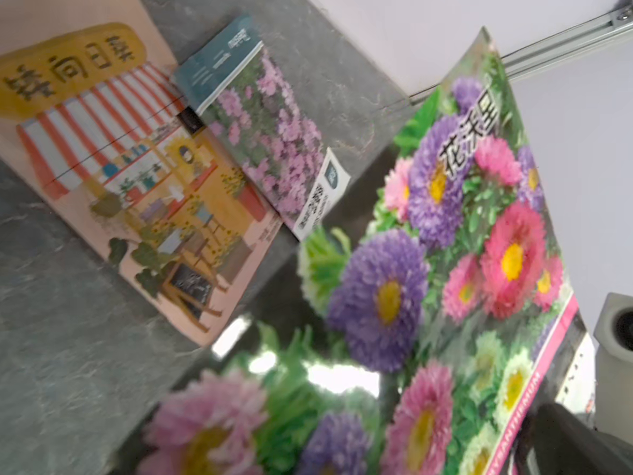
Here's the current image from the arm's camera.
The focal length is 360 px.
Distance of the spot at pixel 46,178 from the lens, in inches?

About 6.9 inches from the camera.

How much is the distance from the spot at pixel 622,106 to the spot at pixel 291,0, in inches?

Best guess: 21.8 inches.

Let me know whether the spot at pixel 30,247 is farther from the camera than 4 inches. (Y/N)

Y

